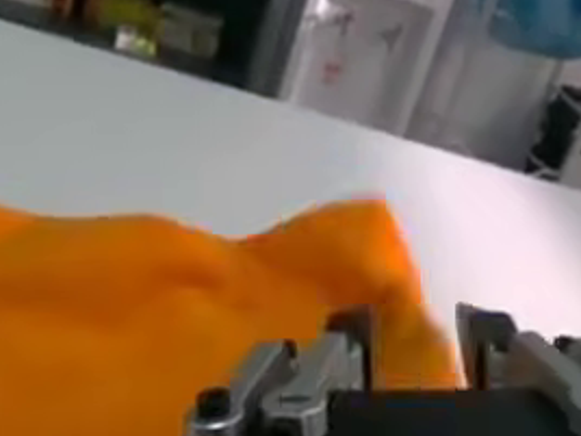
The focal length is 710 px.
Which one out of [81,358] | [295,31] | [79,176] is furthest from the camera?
[295,31]

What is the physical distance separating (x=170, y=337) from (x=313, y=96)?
1.32 meters

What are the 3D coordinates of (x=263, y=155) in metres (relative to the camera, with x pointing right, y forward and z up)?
(-0.017, 0.490, 0.043)

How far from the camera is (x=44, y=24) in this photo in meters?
1.63

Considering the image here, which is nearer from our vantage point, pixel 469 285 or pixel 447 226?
pixel 469 285

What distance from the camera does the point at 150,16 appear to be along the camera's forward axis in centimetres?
172.0

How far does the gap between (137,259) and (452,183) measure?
31.2 cm

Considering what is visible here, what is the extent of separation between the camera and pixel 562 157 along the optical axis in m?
1.80

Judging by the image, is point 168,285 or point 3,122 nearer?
point 168,285

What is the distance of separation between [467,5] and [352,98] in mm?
424

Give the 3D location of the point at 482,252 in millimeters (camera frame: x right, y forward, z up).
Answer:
(126, 459, -23)

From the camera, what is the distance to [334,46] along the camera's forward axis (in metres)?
1.51

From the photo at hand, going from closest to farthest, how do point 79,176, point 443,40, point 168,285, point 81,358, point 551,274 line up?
1. point 81,358
2. point 168,285
3. point 79,176
4. point 551,274
5. point 443,40

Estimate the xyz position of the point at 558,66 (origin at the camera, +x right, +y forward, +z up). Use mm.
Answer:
(745, 1877, 420)

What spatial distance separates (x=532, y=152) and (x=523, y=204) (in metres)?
1.50

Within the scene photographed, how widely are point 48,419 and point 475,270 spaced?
0.884ft

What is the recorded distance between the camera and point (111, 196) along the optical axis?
39.1 cm

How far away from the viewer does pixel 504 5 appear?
151.8cm

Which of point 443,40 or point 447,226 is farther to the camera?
point 443,40

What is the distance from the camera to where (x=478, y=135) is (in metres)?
1.99

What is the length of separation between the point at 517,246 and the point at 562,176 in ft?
4.35

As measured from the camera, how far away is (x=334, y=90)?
1.57 meters

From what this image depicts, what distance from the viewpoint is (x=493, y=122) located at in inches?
77.74
